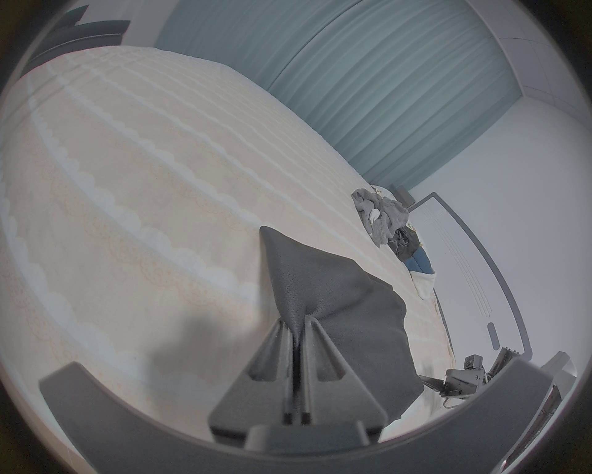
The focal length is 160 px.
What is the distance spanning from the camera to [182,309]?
0.272 feet

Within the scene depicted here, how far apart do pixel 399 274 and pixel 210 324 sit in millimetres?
538

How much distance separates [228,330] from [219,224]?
0.088 meters

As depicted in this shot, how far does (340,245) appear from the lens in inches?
10.57

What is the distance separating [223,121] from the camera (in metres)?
0.239

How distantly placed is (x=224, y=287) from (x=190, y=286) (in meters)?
0.025

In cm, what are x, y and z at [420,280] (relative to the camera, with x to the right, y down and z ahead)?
(50.7, 17.6, 53.6)

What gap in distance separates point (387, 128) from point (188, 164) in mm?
1637

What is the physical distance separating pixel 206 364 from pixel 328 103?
5.276 ft

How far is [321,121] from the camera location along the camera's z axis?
47.07 inches

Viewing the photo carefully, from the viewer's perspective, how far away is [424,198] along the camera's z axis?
4.057 feet

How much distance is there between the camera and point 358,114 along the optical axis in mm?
1111

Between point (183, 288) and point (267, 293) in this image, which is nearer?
point (183, 288)

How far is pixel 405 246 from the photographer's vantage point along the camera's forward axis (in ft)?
1.734

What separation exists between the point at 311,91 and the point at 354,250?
144.3 cm

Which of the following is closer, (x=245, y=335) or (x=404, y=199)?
(x=245, y=335)

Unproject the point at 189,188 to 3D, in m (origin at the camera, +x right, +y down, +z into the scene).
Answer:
(-0.101, -0.046, 0.131)

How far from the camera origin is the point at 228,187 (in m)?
0.167

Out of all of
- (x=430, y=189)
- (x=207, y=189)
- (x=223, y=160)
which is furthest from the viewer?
(x=430, y=189)

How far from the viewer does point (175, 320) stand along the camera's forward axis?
0.251 ft

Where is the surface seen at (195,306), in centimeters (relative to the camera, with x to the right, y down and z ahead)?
(-6.5, 4.5, 9.0)

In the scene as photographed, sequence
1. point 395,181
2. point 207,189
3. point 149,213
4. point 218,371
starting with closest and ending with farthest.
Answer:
1. point 218,371
2. point 149,213
3. point 207,189
4. point 395,181

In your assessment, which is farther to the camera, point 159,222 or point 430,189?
point 430,189
